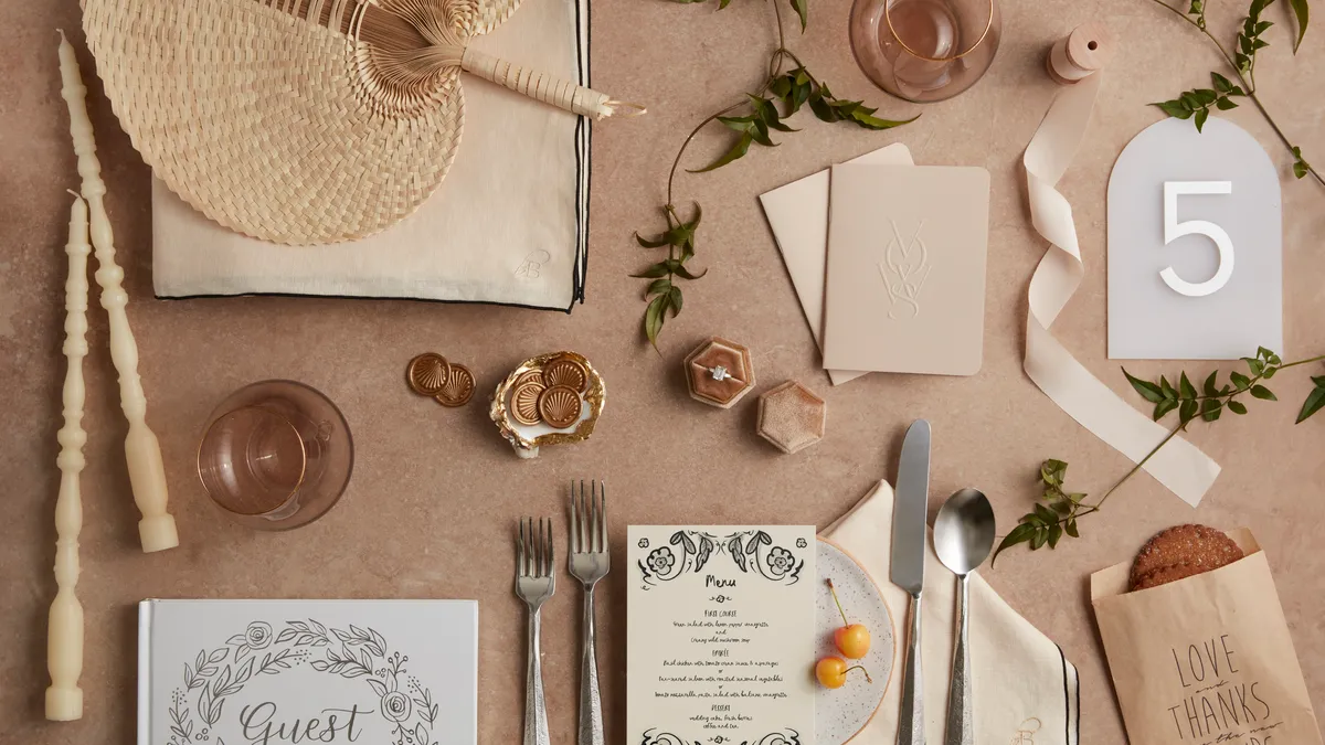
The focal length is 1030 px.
the arched table number card near (1195, 244) how wide
1. 6.5 cm 2. 20.3 cm 3. 3.7 cm 4. 11.5 cm
4. 11.5 cm

How long is the ivory candle near (71, 493) physically?
1. 52.1 cm 2. 14.5 cm 3. 22.2 cm 4. 34.0 cm
4. 34.0 cm

narrower than 15 cm, the blush pink note card near (907, 268)?
1. Yes 2. No
1. Yes

Depth of the folded cloth napkin under cutlery near (995, 646) from the viewer?
1. 33.2 cm 2. 143.1 cm 3. 68.9 cm
3. 68.9 cm

Looking at the gold shell-shaped trinket dish near (548, 404), how wide is it?
1. 7.4 cm 2. 4.3 cm
1. 7.4 cm

Calculate the distance from the blush pink note card near (907, 268) to the cream ribbon near (1061, 289).
1. 6.9 cm 2. 10.6 cm
2. 10.6 cm

